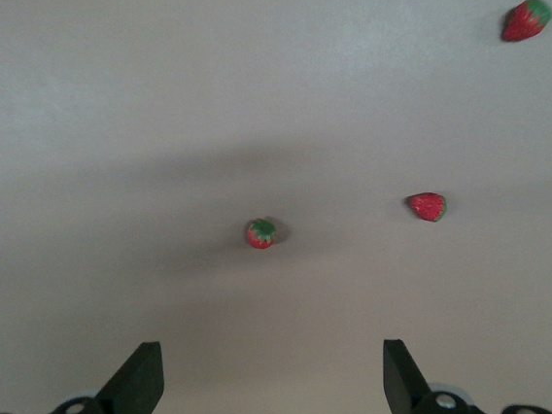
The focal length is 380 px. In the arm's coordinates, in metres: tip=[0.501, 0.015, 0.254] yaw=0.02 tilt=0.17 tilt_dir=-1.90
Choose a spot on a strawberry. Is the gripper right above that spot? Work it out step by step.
Strawberry: at (527, 18)
Spot straight below the gripper: (299, 198)
Gap right in the picture: about 0.207 m
Gap up in the picture: about 0.173 m
Picture right, in the arm's axes = (cos(yaw), sin(yaw)) = (cos(0.02), sin(0.02)) = (1.000, 0.020)
Picture up, in the arm's axes = (-sin(yaw), cos(yaw)) = (-0.020, 1.000)
Move = gap right * picture right + gap up * picture up = 0.207 * (1.000, 0.020) + 0.173 * (-0.020, 1.000) = (0.204, 0.177) m
New position = tip + move = (0.501, 0.015) + (0.204, 0.177) = (0.705, 0.192) m
Distance to move = sqrt(0.204^2 + 0.177^2) = 0.270 m
Lined up (within 0.02 m)? 0.270 >= 0.02, so no
